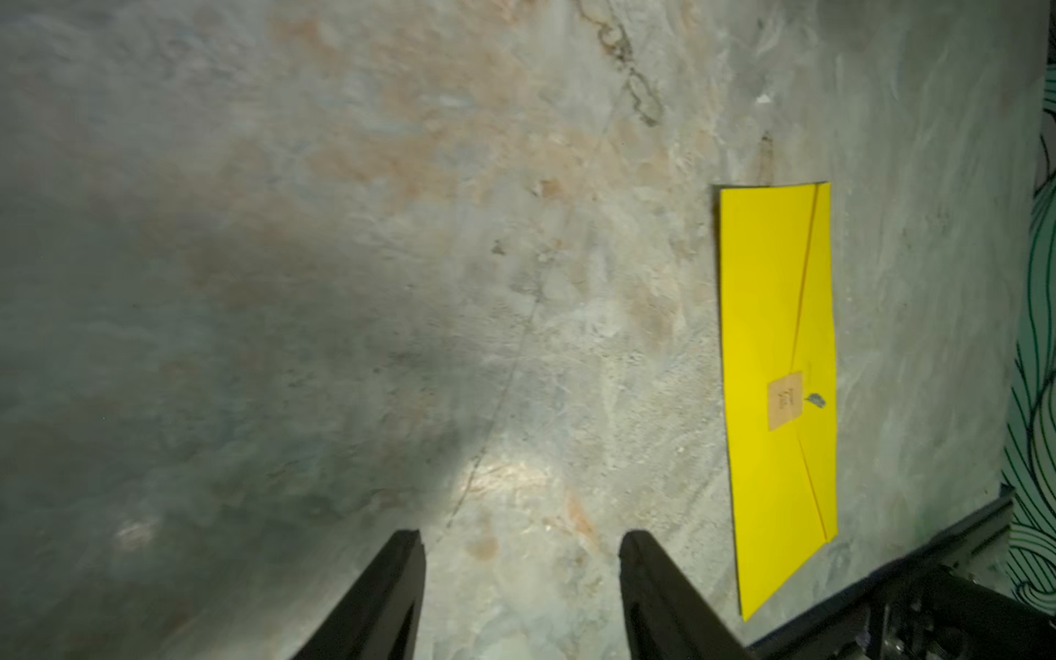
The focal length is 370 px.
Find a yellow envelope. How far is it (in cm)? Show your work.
Location: (775, 255)
Edge pixels: (773, 187), (786, 580)
Span in the image = √((786 − 773)² + (580 − 187)²) = 393 px
Real span ≈ 22.2 cm
Distance from the camera = focal length × real span / span in the image = 370 × 22.2 / 393 = 20.9 cm
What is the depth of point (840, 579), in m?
0.27
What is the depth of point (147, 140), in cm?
8.7
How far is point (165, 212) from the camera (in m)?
0.09
